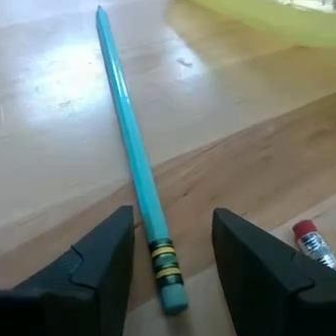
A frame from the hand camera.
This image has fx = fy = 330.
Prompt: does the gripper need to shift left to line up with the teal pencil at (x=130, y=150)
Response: Yes

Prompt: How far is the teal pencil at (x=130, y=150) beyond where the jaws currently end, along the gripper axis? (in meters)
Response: 0.033 m

